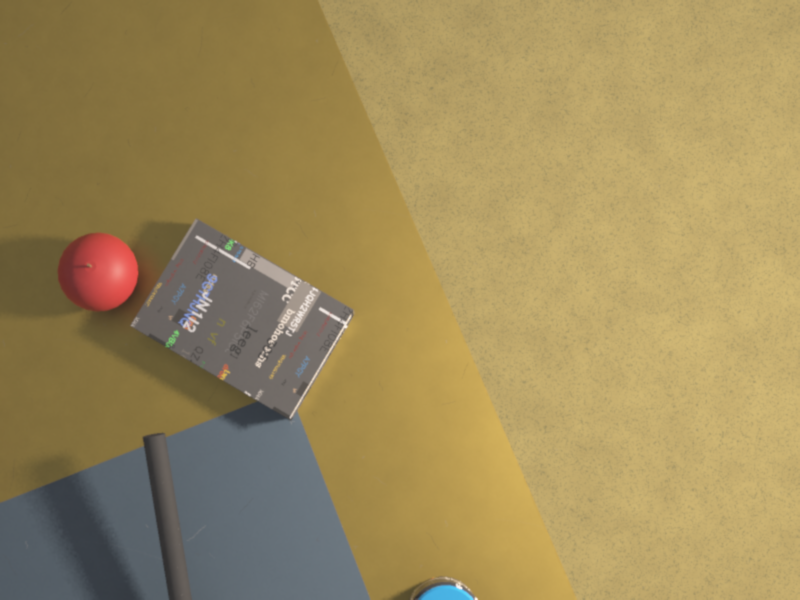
The book at <243, 319> length? Round it. Tell me briefly. 0.2 m or so.
how wide is the book at <243, 319>, more than 0.05 m? yes
Estimate the distance from the camera to the book at <243, 319>. Round it. Tell me briefly. Roughly 1.5 m.
